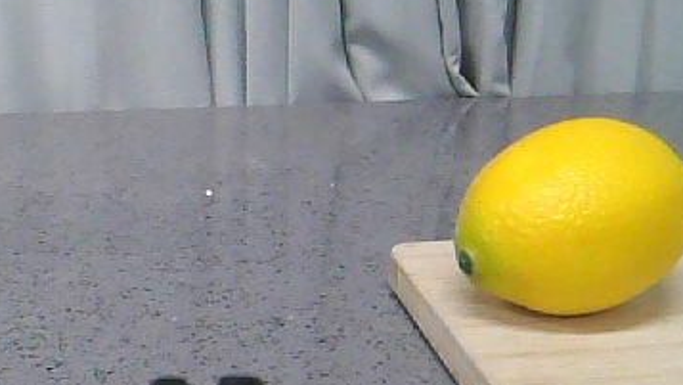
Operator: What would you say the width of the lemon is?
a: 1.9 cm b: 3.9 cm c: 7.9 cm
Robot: c
